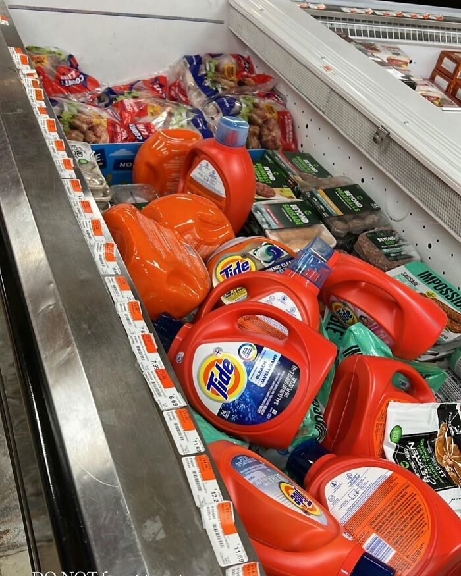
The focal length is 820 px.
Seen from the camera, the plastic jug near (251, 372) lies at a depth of 1.11 meters.
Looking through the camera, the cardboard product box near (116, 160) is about 1.74 meters away.
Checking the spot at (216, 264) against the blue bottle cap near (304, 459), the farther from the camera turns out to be the spot at (216, 264).
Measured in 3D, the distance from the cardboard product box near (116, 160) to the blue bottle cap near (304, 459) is 0.87 meters.
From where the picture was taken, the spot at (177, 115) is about 1.95 meters away.
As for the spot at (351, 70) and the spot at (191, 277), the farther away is the spot at (351, 70).
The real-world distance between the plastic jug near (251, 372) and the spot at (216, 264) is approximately 0.30 meters.
